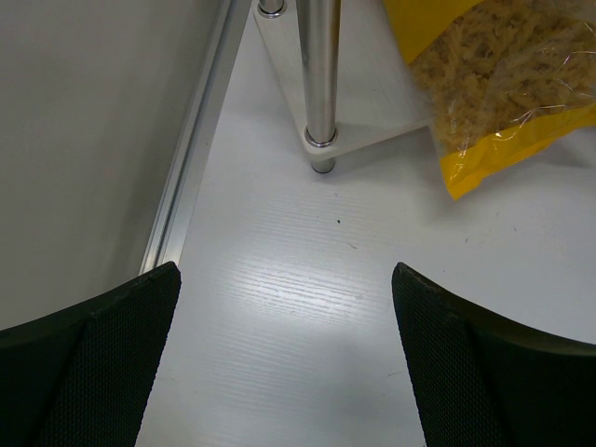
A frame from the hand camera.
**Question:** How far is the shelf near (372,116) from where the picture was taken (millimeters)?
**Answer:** ~330 mm.

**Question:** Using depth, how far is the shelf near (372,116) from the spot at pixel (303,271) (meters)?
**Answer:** ~0.16 m.

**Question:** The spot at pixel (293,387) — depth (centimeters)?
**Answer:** ~34 cm.

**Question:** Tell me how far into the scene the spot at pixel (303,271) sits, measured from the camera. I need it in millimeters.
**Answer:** ~368 mm.

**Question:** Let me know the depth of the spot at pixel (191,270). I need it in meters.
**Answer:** ~0.38 m.

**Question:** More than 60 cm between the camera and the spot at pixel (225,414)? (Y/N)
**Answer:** N.

